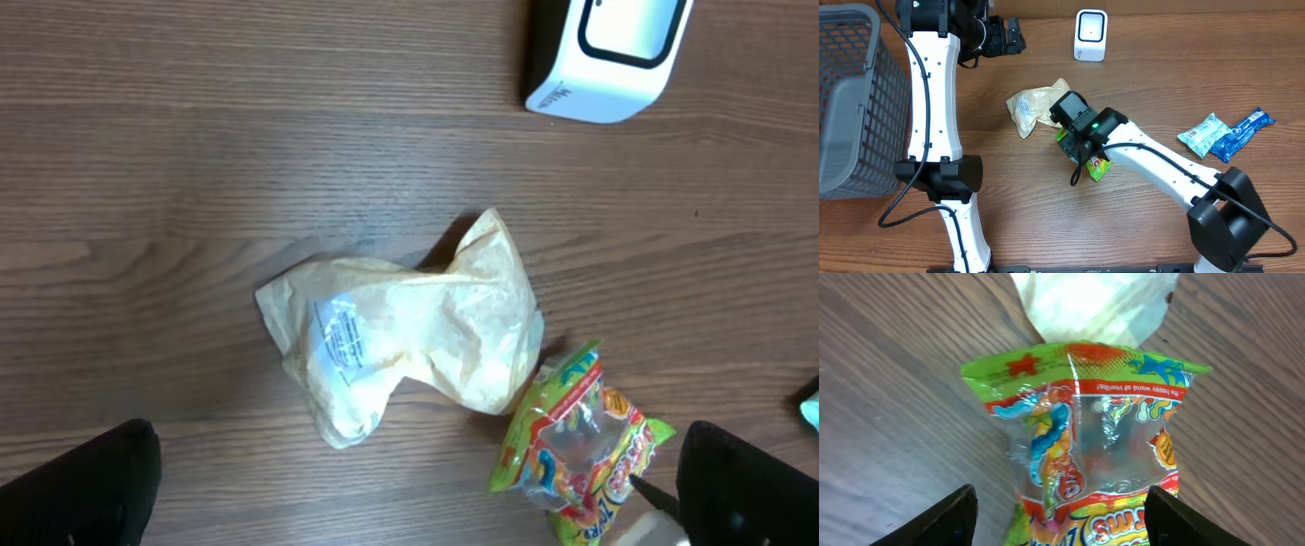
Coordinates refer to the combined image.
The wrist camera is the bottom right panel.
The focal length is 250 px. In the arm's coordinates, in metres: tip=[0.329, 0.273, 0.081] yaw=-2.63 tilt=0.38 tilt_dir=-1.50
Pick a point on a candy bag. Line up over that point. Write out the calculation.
Candy bag: pixel (1084, 440)
Going straight down, the gripper lands at: (1047, 466)
Gap right in the picture: about 0.020 m
Gap up in the picture: about 0.014 m
Picture right, in the arm's axes = (cos(yaw), sin(yaw)) = (cos(-2.63), sin(-2.63)) = (-0.872, -0.490)
Picture up, in the arm's axes = (-sin(yaw), cos(yaw)) = (0.490, -0.872)
Move = gap right * picture right + gap up * picture up = 0.020 * (-0.872, -0.490) + 0.014 * (0.490, -0.872) = (-0.011, -0.022) m
Goal = tip + move = (0.329, 0.273) + (-0.011, -0.022) = (0.318, 0.251) m
Length of the move = sqrt((-0.011)^2 + (-0.022)^2) = 0.025 m
Lined up before the move (within 0.02 m)? 0.025 >= 0.02, so no
